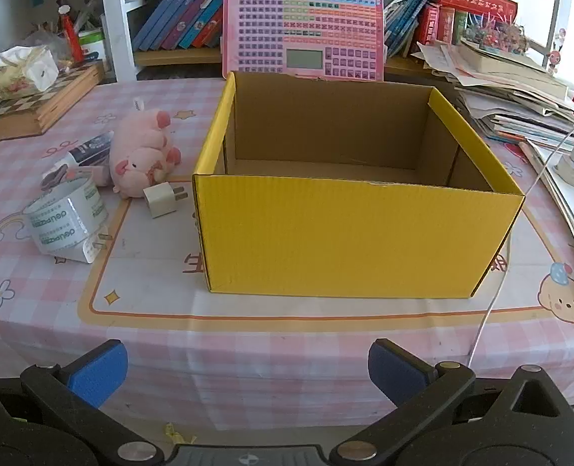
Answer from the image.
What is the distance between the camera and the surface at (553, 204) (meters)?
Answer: 0.447 m.
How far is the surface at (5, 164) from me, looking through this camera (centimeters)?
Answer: 45.4 cm.
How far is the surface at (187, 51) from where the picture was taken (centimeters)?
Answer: 71.9 cm.
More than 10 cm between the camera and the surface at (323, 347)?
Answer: Yes.
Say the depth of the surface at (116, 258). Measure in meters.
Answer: 0.327 m.
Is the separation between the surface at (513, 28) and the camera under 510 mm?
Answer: No.
